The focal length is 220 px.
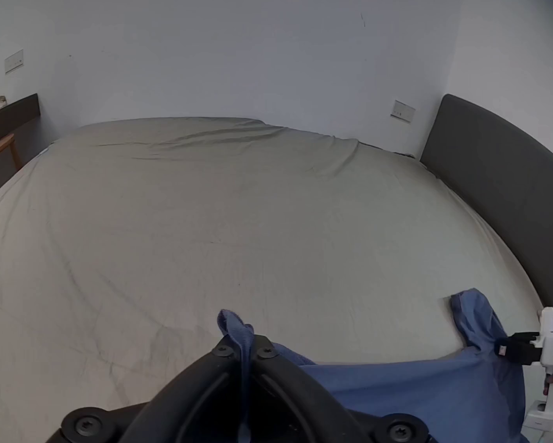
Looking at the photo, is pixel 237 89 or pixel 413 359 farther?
pixel 237 89

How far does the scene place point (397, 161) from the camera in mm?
1063

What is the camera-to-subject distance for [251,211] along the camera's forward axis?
0.45 m

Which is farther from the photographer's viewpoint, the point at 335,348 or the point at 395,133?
the point at 395,133

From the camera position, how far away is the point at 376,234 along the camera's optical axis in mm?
480

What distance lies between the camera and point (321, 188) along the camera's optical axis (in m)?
0.59

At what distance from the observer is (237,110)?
0.96m

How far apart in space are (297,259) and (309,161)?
1.482ft

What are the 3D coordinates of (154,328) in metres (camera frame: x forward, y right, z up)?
(0.221, -0.146, -0.129)

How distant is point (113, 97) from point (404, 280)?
4.208ft

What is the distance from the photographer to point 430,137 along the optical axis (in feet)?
3.81

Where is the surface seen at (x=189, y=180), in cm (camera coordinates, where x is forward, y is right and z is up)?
(49.4, -20.3, 10.0)

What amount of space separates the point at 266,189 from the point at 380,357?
41.4 cm

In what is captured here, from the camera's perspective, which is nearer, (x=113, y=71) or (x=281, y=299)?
(x=281, y=299)

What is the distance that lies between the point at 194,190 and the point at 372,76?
3.555 ft

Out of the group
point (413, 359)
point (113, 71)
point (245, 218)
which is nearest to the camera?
point (413, 359)

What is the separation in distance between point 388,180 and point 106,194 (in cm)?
89.5

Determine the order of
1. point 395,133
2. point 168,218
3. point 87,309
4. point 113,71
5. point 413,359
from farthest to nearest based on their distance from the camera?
point 395,133
point 113,71
point 168,218
point 413,359
point 87,309

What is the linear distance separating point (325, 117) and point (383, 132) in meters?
0.39

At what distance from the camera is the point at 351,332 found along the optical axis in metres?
0.28

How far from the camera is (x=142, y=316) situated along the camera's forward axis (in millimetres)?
227

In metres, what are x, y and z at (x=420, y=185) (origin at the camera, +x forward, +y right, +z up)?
(0.873, 0.651, 0.170)

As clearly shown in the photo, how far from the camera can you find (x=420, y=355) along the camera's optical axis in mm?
262
